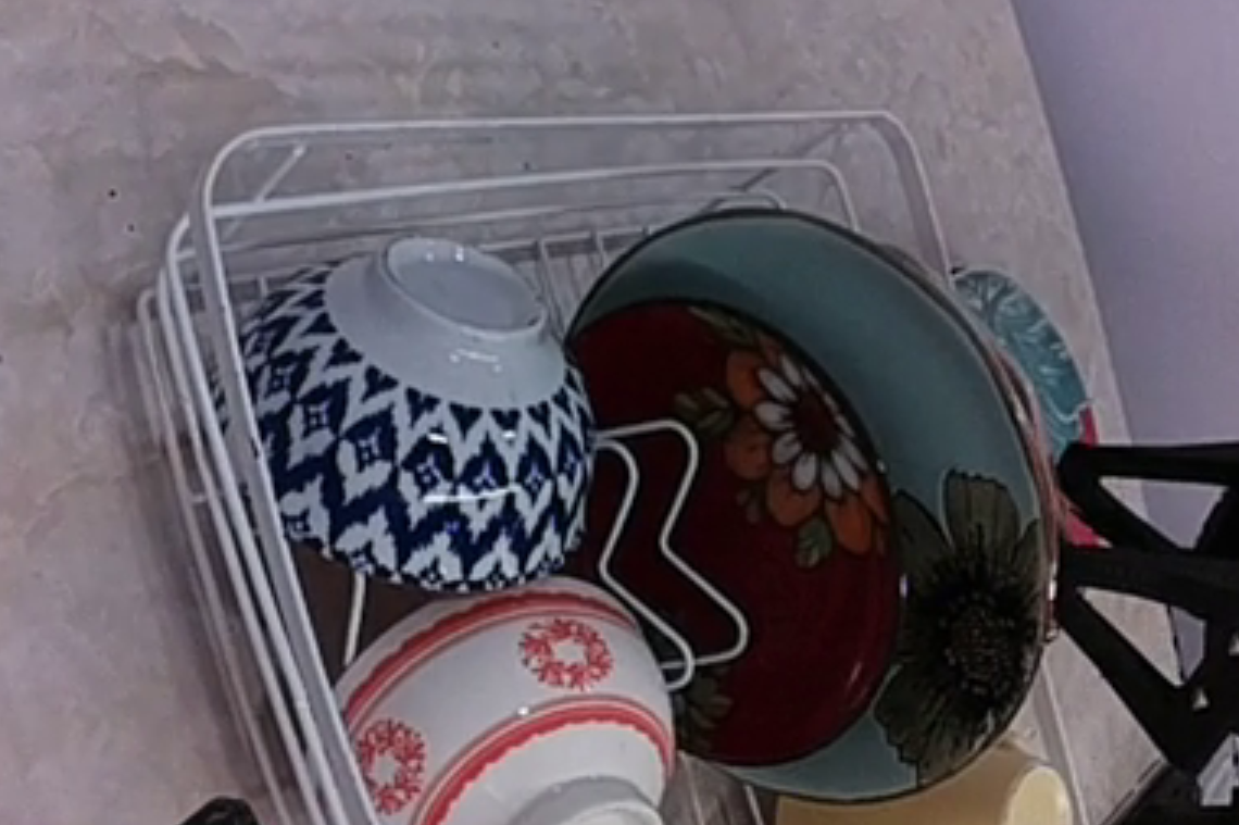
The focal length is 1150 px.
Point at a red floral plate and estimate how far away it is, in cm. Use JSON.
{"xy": [787, 513], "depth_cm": 34.7}
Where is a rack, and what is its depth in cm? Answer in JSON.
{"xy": [546, 194], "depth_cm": 47.0}
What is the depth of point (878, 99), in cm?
68.5
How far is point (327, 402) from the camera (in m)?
0.266
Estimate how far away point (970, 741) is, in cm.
31.6
